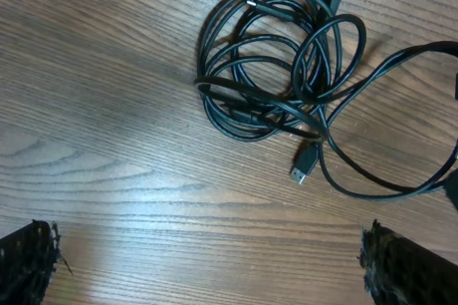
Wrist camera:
Prompt: The small plug at (309,153) sideways from the fingers: how far in cm? Reply in plain English.
Response: Maybe 8.7 cm to the right.

Prompt: What is the forward (approach-axis) distance from the jaw tips to the small plug at (309,153) in cm? Reply in plain English.
Response: 18.2 cm in the pointing direction.

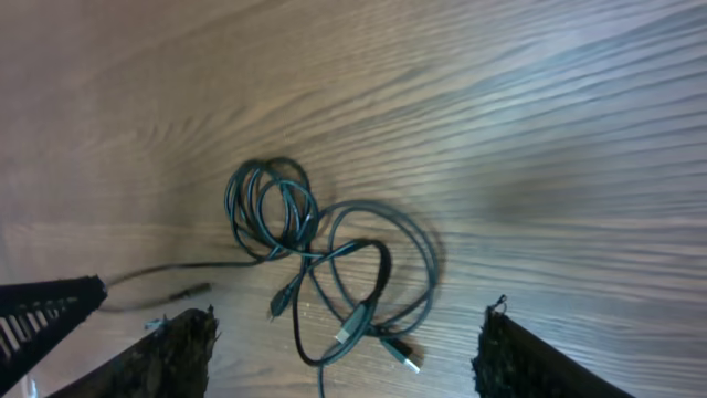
Prompt: The small plug at (399,348) sideways from the fingers: how far in cm? Reply in plain English.
Response: Maybe 4.2 cm to the right.

Prompt: What is the forward (approach-axis) distance from the jaw tips to the small plug at (399,348) in cm? Reply in plain English.
Response: 16.0 cm in the pointing direction.

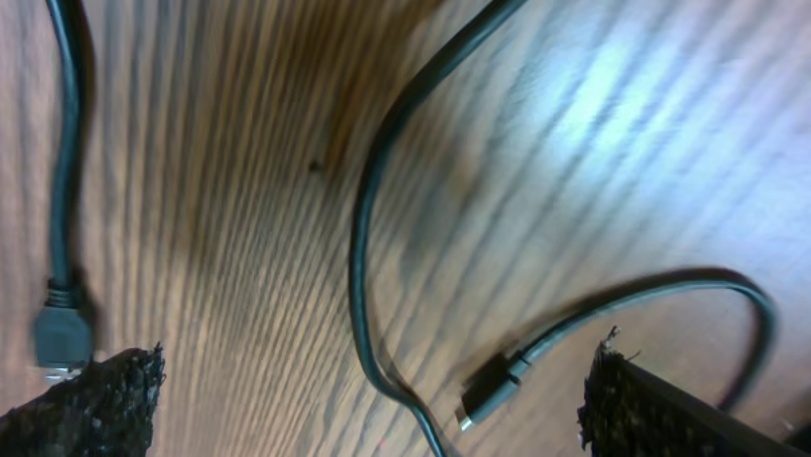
Prompt: The plug at (63,321) sideways from the fingers: how far in cm? Reply in plain English.
Response: Maybe 9.8 cm to the left.

Prompt: What is the forward (approach-axis) distance from the jaw tips to the plug at (63,321) in cm? Reply in plain English.
Response: 3.6 cm in the pointing direction.

